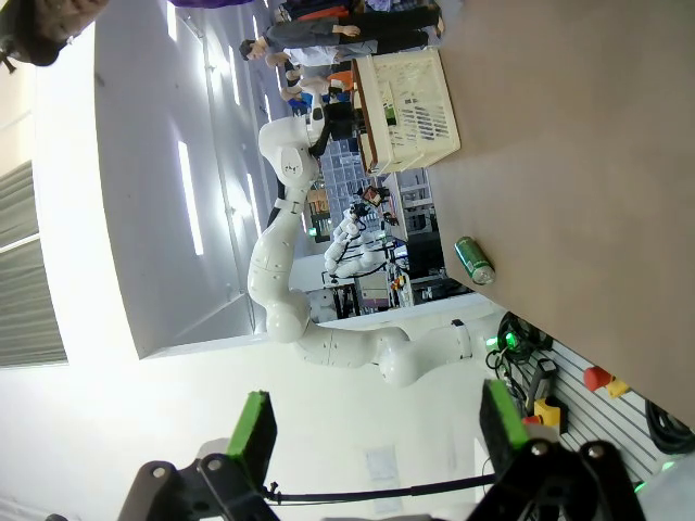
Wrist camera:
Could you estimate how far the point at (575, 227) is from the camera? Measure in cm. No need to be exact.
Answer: 42 centimetres
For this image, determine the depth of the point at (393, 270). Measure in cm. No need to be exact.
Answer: 287 centimetres
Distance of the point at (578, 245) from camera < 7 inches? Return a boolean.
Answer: false
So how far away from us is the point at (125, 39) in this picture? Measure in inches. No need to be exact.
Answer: 80 inches
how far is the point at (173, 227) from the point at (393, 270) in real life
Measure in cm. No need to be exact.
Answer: 161 centimetres
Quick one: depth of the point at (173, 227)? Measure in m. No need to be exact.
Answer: 2.60 metres
